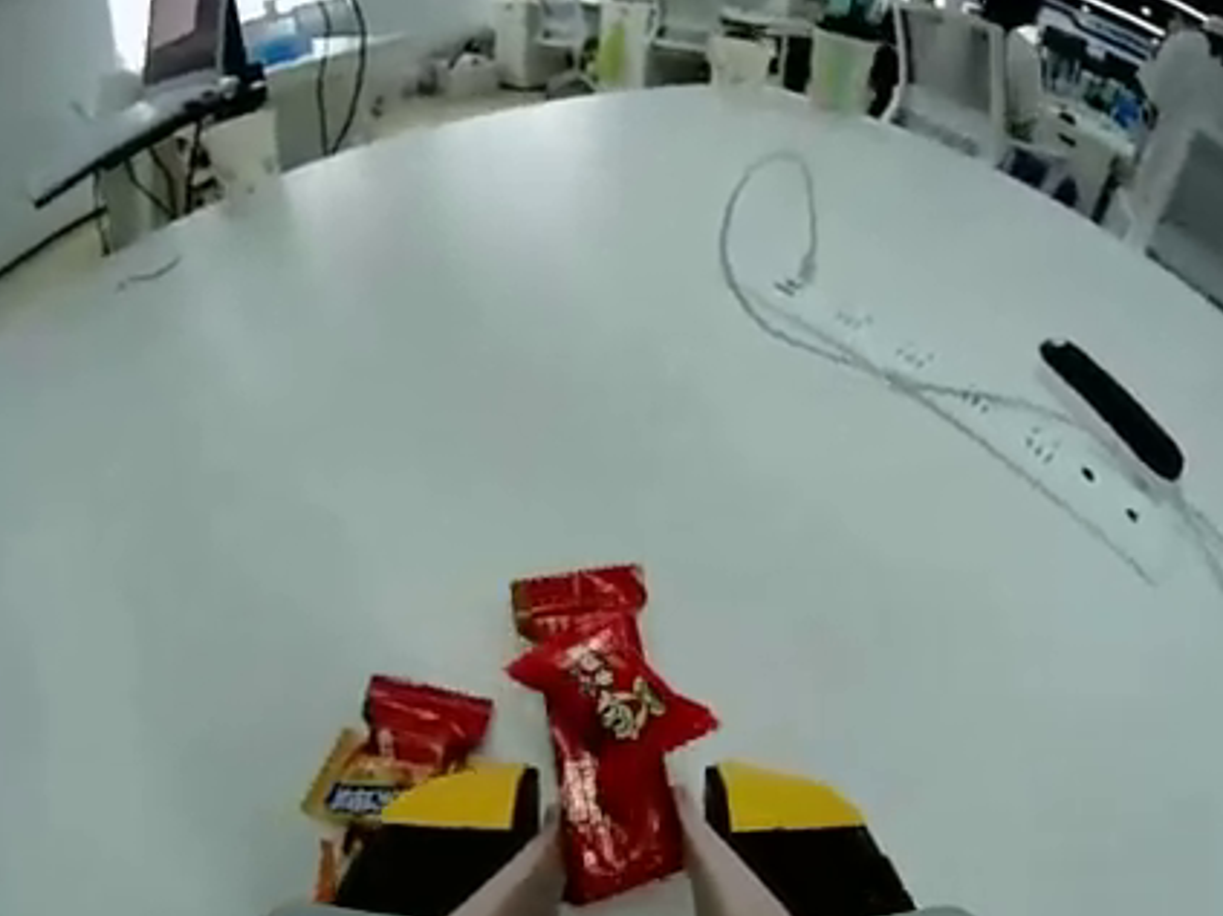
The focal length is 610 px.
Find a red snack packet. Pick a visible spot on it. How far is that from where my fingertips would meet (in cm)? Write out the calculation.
Where the fingertips would meet: pixel (673, 732), depth ≈ 12.8 cm
Red snack packet: pixel (591, 590), depth ≈ 16.2 cm
Ahead = object depth − fingertip depth = 16.2 − 12.8 = 3.4 cm
Right of the fingertips ≈ -2.0 cm
Down from the fingertips ≈ -2.7 cm
Total distance = √(ahead² + right² + down²) = √(3.4² + (-2.0)² + (-2.7)²) = 4.8 cm
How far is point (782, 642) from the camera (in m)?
0.184
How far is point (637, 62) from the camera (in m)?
2.949
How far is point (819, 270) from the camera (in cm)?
35.1
